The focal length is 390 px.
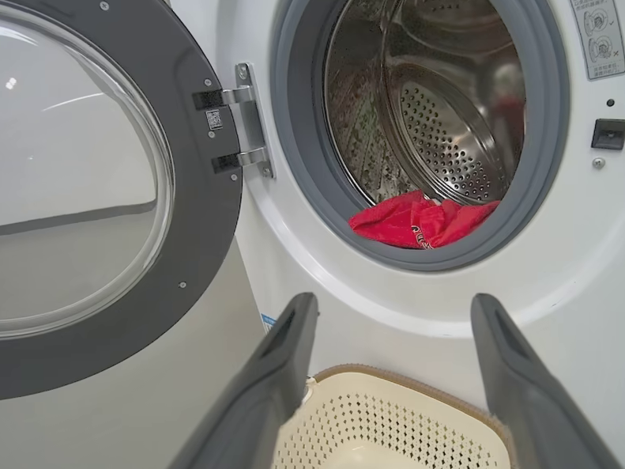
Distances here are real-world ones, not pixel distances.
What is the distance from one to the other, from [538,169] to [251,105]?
35.6cm

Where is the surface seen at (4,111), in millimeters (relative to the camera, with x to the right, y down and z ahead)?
(-268, -107, 390)

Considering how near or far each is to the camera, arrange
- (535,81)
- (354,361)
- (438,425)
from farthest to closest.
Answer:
(354,361), (438,425), (535,81)

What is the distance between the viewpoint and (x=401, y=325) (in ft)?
1.58

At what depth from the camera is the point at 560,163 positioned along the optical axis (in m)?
0.30

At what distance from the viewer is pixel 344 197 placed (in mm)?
543

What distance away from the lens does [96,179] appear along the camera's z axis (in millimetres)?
442

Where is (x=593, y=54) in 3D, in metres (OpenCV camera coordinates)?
(0.199, -0.131, 0.257)

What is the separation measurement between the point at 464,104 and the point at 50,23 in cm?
59.3

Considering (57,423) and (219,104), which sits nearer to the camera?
(219,104)

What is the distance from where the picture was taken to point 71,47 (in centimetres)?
40.4

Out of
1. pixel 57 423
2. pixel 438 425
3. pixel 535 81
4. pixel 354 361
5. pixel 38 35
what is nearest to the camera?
pixel 535 81

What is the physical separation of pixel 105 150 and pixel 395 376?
1.411 ft

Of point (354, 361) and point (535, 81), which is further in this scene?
point (354, 361)

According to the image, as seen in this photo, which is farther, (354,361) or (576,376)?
(354,361)

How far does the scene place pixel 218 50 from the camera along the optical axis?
1.678 feet

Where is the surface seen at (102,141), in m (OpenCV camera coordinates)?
(-0.208, -0.091, 0.436)

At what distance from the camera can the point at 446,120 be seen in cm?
73.7

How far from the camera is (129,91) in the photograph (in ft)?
1.42

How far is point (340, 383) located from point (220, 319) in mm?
517

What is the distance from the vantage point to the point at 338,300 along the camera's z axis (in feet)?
1.78

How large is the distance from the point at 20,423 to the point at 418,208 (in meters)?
0.84

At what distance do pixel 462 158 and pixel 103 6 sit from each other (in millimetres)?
589
